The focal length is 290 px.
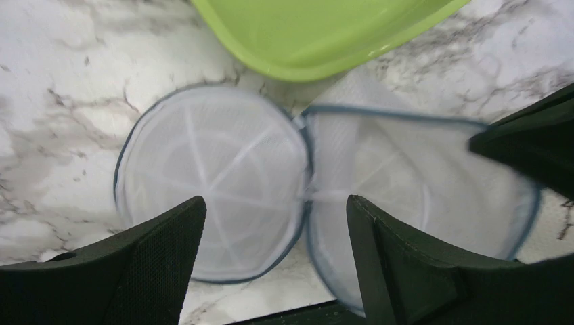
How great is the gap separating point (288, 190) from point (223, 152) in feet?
0.187

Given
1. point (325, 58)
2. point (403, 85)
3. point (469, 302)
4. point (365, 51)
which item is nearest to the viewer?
point (469, 302)

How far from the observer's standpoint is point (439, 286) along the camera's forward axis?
6.0cm

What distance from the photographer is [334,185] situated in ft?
0.680

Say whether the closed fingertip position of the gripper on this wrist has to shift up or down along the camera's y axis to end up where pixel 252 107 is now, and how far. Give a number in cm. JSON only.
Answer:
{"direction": "up", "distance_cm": 6.2}

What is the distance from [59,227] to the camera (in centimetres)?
23.3

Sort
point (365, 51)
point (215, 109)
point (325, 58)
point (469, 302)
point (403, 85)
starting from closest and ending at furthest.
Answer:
point (469, 302)
point (365, 51)
point (215, 109)
point (325, 58)
point (403, 85)

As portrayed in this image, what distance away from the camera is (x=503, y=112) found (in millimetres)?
327

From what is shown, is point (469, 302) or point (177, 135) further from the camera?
point (177, 135)

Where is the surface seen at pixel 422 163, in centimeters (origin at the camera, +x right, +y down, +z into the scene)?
(9.9, -0.2, 21.8)

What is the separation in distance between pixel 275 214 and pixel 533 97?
0.336 metres

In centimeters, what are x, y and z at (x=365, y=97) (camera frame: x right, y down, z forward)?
(5.3, -4.8, 20.4)

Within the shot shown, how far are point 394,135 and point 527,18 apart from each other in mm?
267

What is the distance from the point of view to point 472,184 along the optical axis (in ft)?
0.705

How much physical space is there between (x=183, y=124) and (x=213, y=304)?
163 millimetres

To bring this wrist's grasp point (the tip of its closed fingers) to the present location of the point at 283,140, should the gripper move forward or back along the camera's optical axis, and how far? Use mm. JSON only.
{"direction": "forward", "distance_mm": 67}

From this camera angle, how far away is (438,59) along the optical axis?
0.304 metres

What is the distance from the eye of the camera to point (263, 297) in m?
0.276

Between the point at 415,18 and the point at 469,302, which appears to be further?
the point at 415,18

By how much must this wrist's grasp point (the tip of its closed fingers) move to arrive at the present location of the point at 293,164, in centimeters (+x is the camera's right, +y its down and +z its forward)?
(1.0, -2.0, 6.7)

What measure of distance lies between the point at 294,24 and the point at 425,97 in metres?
0.154

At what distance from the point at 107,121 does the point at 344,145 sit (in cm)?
19.1

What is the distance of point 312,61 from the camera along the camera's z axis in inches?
10.38

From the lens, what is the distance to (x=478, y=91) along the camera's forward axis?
0.318 m

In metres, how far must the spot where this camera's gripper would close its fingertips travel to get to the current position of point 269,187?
0.072

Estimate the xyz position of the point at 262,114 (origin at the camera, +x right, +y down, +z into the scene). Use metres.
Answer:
(-0.020, -0.039, 0.217)

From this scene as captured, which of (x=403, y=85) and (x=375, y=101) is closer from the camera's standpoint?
(x=375, y=101)
